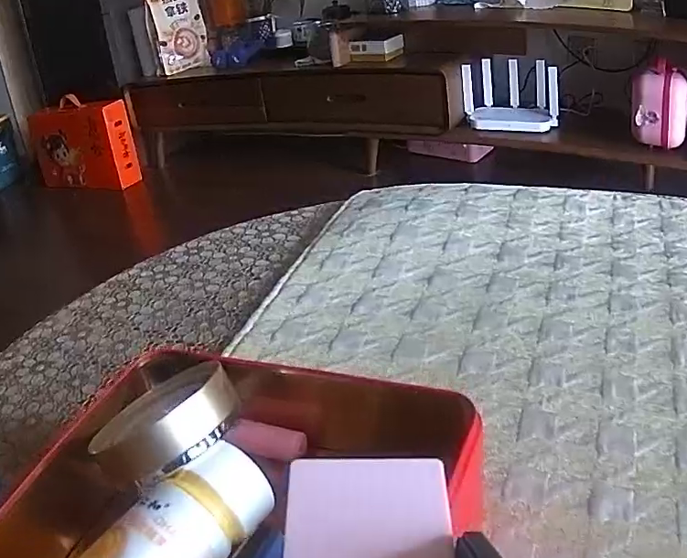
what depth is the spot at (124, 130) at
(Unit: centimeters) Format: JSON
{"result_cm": 220.3}

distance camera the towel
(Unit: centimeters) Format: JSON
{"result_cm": null}

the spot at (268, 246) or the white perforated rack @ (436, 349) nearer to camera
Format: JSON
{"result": null}

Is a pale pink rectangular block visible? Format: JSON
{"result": true}

